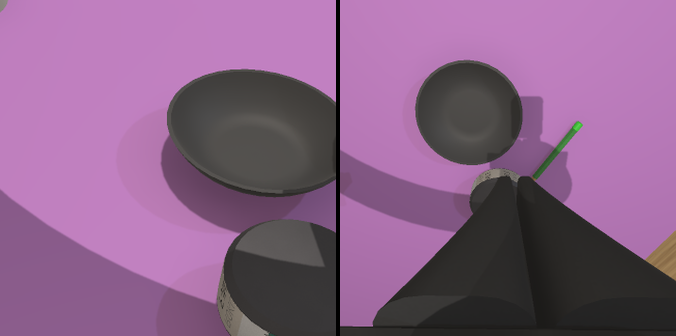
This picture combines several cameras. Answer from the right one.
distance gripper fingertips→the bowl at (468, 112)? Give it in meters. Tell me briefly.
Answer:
The gap from the gripper tips to the bowl at (468, 112) is around 0.230 m.
